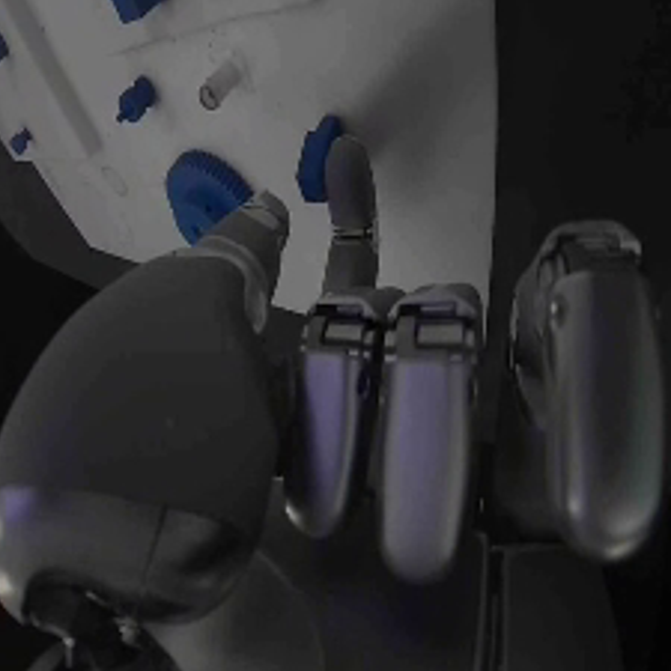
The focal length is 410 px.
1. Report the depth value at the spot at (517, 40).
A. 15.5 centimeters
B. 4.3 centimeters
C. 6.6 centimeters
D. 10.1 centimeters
D. 10.1 centimeters
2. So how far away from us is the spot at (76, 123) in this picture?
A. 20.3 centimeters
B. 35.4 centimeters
A. 20.3 centimeters
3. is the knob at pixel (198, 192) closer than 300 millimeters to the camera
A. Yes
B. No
A. Yes
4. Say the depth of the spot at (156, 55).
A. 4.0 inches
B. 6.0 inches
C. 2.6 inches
B. 6.0 inches
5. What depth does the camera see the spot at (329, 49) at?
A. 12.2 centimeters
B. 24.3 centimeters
A. 12.2 centimeters
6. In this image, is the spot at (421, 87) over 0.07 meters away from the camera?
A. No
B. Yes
B. Yes
